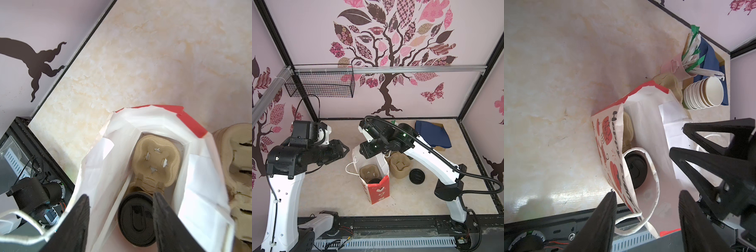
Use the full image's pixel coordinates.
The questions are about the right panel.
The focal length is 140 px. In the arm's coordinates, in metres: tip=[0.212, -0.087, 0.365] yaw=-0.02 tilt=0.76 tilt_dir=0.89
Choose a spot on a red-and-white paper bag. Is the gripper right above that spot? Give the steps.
Red-and-white paper bag: pixel (605, 139)
Where the gripper would land: (583, 153)
Gap right in the picture ≈ 0.018 m
Gap up in the picture ≈ 0.036 m
Picture right, in the arm's axes = (cos(yaw), sin(yaw)) = (cos(-0.02), sin(-0.02)) = (1.000, -0.020)
Picture up, in the arm's axes = (-sin(yaw), cos(yaw)) = (0.020, 1.000)
Move = gap right × picture right + gap up × picture up = 0.018 × (1.000, -0.020) + 0.036 × (0.020, 1.000) = (0.019, 0.036) m
New position = tip + move = (0.212, -0.087) + (0.019, 0.036) = (0.231, -0.051) m
Distance to move = √(0.019² + 0.036²) = 0.041 m
Lined up (within 0.02 m)? 0.041 ≥ 0.02, so no
